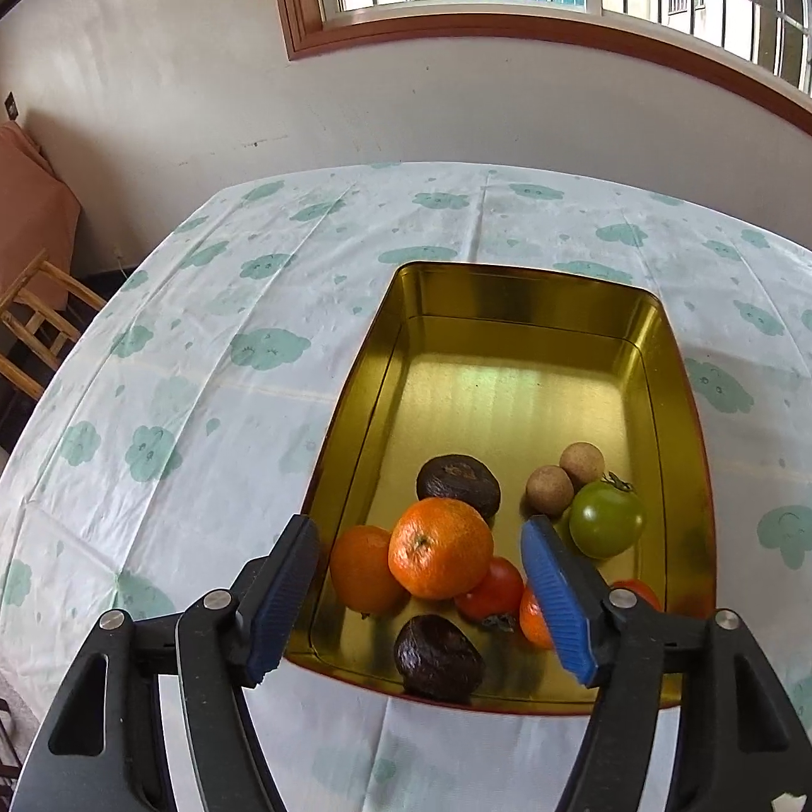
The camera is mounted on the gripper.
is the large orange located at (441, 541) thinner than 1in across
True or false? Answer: false
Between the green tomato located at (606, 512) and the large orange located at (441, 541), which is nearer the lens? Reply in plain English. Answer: From the camera's viewpoint, the closer of the large orange located at (441, 541) and the green tomato located at (606, 512) is the large orange.
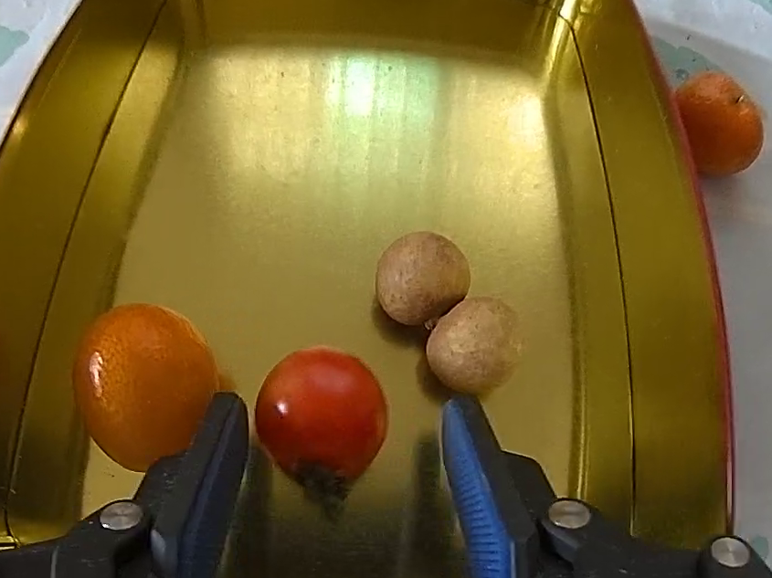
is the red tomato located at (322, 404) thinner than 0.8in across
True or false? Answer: false
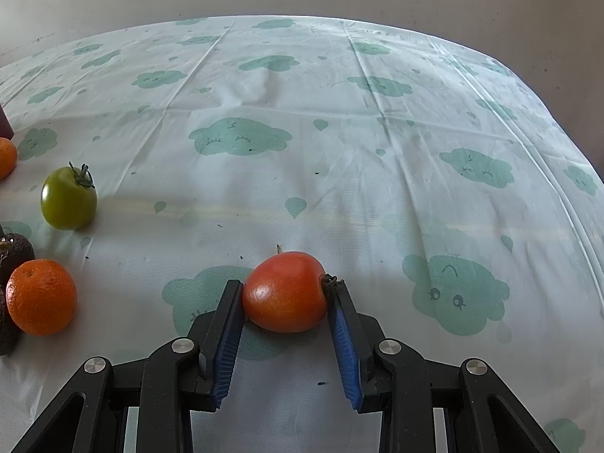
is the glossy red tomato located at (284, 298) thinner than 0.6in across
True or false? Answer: false
